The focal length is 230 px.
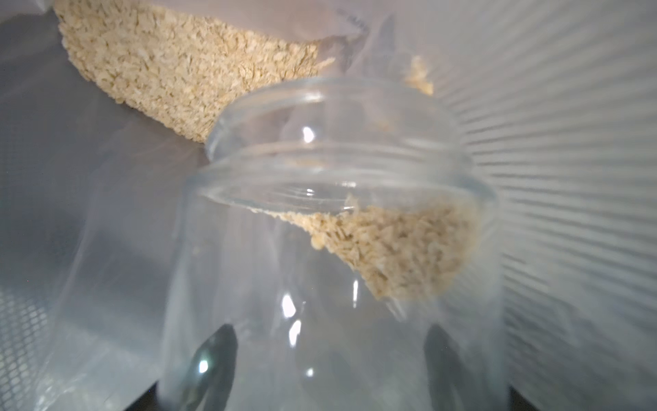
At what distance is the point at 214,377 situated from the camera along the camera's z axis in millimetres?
73
